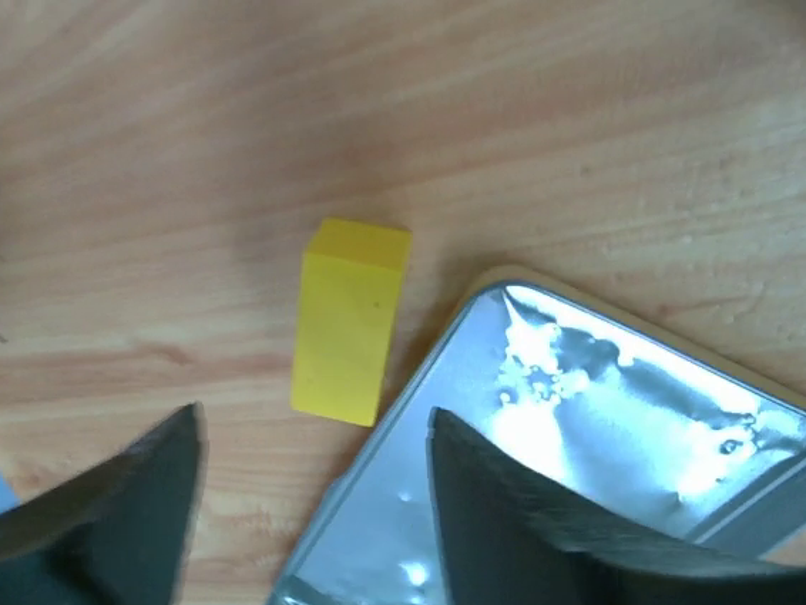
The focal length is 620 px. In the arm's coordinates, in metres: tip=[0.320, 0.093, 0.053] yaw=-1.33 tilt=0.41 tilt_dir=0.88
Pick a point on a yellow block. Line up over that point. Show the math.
Yellow block: at (353, 259)
Going straight down, the gripper lands at: (334, 375)
Offset right in the image ≈ 0.004 m
Offset up in the image ≈ 0.033 m
Image right, in the arm's axes = (cos(yaw), sin(yaw)) = (cos(-1.33), sin(-1.33)) = (0.238, -0.971)
Image up, in the arm's axes = (-sin(yaw), cos(yaw)) = (0.971, 0.238)
Move = offset right × image right + offset up × image up = 0.004 × (0.238, -0.971) + 0.033 × (0.971, 0.238) = (0.033, 0.004) m
Goal = tip + move = (0.320, 0.093) + (0.033, 0.004) = (0.353, 0.097) m
Length of the move = √(0.033² + 0.004²) = 0.033 m
Lined up before the move (within 0.02 m)? 0.033 ≥ 0.02, so no
